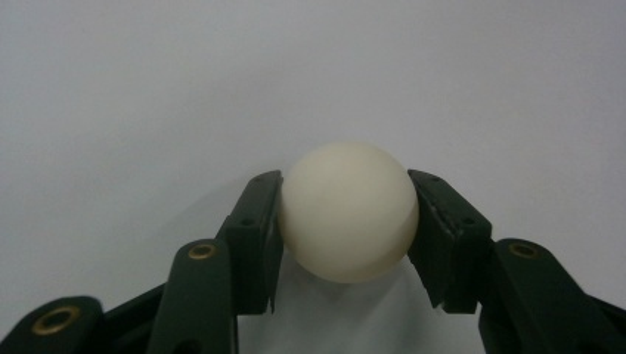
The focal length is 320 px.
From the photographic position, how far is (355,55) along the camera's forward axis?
0.168m

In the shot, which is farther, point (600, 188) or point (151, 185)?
point (600, 188)

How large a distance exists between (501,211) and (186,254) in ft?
0.397

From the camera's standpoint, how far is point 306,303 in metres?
0.104

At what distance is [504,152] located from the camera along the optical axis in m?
0.147

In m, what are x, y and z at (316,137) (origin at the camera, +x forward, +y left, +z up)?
(0.138, -0.001, 0.017)

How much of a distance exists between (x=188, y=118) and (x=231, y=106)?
1.9 centimetres

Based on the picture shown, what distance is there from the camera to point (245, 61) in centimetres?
15.7

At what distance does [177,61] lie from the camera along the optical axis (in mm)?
151

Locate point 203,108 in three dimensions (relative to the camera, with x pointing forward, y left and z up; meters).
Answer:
(0.139, 0.048, 0.030)

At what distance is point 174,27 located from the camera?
0.534ft

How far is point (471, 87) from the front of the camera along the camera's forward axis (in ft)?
0.547

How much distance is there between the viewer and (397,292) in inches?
4.28

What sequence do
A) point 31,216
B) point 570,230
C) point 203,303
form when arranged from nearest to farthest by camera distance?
point 203,303 < point 31,216 < point 570,230

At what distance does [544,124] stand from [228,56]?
16.1 centimetres

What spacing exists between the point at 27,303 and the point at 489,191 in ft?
0.548

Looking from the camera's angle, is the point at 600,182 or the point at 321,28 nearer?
the point at 600,182

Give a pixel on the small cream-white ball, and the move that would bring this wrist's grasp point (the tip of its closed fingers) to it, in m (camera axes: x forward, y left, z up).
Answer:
(349, 213), offset (-0.043, 0.002, 0.000)
